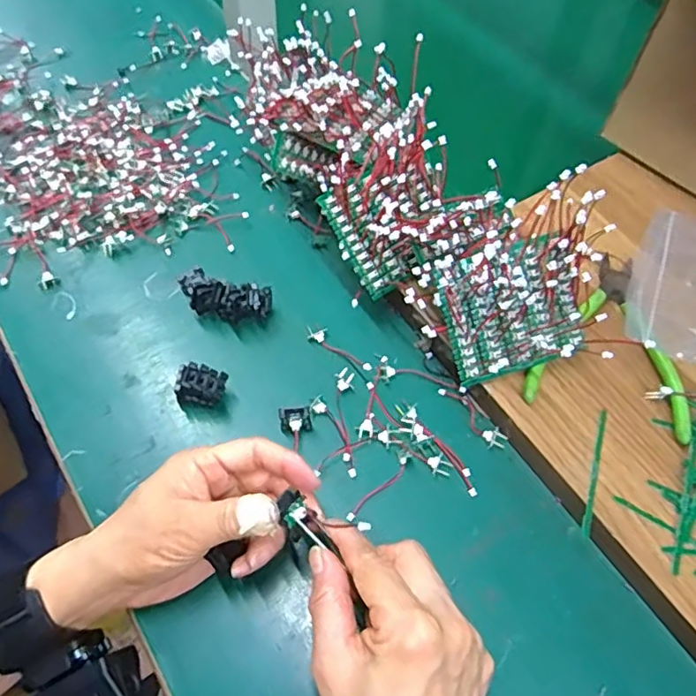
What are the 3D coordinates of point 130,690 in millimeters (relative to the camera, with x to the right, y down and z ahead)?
(-120, 189, 326)

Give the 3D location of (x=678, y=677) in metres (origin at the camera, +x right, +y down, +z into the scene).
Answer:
(0.186, 0.185, 0.333)

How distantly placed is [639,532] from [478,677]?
0.142m

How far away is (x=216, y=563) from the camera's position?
325 millimetres

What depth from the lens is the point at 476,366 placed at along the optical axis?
39.1cm

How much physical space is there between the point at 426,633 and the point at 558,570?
0.499ft

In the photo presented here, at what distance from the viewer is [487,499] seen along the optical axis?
0.384m

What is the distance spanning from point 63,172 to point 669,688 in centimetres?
57.7

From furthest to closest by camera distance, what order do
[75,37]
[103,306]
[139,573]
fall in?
1. [75,37]
2. [103,306]
3. [139,573]

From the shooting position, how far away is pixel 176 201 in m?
0.505

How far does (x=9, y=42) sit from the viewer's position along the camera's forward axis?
2.051 ft

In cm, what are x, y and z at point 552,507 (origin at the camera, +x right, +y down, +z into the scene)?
(13.2, 10.3, 38.2)

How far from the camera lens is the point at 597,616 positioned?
35.2 centimetres

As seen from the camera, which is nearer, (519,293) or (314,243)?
(519,293)

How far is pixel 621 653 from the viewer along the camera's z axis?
1.118ft

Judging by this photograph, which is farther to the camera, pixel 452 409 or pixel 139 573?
pixel 452 409

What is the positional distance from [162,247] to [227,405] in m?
0.156

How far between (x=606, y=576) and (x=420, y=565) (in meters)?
0.145

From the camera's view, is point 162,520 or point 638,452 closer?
point 162,520

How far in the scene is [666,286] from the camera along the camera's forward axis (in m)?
0.444

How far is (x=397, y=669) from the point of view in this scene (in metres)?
0.247

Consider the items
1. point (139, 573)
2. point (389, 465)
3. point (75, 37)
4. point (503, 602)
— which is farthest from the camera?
point (75, 37)

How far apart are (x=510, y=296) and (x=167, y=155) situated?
339 millimetres
